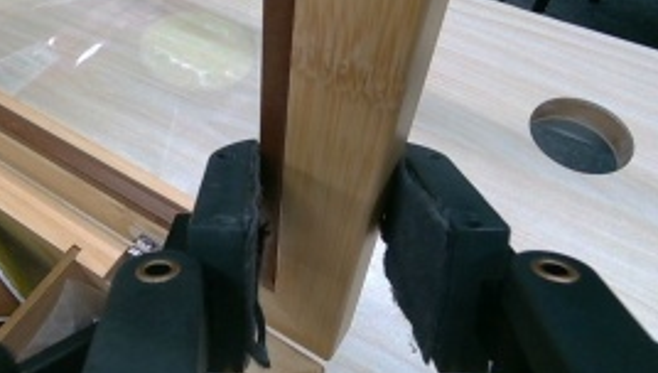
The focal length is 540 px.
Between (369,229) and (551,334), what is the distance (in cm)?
3.9

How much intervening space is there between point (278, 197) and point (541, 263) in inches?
1.68

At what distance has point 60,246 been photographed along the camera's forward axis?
6.04 inches

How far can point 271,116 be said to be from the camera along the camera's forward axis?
8.3cm

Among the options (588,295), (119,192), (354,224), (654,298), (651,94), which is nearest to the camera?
(588,295)

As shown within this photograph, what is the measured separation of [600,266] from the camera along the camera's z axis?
0.244 metres

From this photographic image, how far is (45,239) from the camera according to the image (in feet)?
0.506

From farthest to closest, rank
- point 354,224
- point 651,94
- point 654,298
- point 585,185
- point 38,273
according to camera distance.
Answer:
1. point 651,94
2. point 585,185
3. point 654,298
4. point 38,273
5. point 354,224

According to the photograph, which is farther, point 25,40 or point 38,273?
point 25,40

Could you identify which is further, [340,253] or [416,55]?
[340,253]

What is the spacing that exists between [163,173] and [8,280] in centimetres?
10.2

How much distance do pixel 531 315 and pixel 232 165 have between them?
49 mm

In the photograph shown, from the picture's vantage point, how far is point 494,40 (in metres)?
0.322

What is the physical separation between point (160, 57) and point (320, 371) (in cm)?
22.6

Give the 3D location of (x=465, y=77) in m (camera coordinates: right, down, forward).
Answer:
(0.076, -0.062, 0.304)

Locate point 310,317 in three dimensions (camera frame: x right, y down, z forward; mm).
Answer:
(-4, 28, 119)

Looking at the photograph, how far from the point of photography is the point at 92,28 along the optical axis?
0.314 metres

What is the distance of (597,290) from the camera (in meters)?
0.068

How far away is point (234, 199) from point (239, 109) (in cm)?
21.5

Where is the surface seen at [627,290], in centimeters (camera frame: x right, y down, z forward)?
(12.3, 4.3, 23.8)

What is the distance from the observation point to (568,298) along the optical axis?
66 millimetres

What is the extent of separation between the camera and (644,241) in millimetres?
251

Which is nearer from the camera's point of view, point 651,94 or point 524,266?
point 524,266
